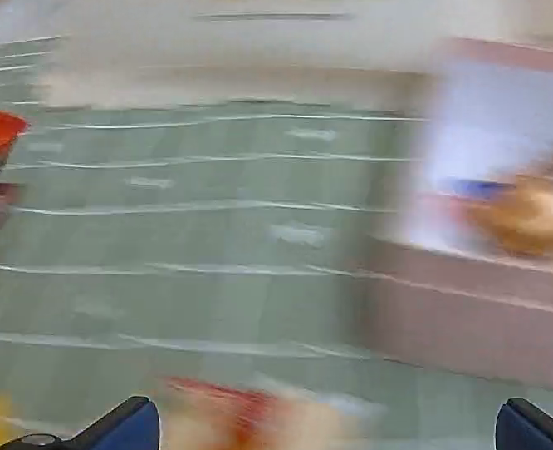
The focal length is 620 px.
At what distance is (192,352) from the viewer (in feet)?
0.914

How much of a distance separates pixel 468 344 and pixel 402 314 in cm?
3.0

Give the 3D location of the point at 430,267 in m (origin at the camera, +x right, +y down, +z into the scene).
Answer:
(0.056, 0.015, 0.222)

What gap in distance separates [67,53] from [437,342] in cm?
47.3

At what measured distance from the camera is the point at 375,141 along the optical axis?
38.9 centimetres

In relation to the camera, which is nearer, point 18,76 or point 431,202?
point 431,202

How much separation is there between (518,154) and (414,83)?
0.295 feet

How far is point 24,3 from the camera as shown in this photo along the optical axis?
2.477 feet

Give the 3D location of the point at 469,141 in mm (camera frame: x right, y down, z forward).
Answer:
(119, -53, 371)

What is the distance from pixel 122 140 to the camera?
42.9cm

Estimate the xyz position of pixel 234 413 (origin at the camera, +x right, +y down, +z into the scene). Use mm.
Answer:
(-18, 78, 251)

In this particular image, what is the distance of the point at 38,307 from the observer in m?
0.313

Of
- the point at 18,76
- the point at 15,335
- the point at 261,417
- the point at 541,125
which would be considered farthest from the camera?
the point at 18,76

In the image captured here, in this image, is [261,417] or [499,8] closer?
[261,417]

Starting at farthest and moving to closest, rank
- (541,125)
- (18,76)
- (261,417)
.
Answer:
(18,76)
(541,125)
(261,417)

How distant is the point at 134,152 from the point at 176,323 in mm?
162

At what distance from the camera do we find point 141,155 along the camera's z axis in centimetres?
40.9

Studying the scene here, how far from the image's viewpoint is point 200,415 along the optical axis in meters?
0.252

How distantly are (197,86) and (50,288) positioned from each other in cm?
20.4

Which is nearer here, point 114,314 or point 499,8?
point 114,314

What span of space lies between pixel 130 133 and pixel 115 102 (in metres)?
0.054

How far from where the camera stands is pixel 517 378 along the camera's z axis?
24.1 centimetres

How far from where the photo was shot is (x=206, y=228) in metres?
0.343
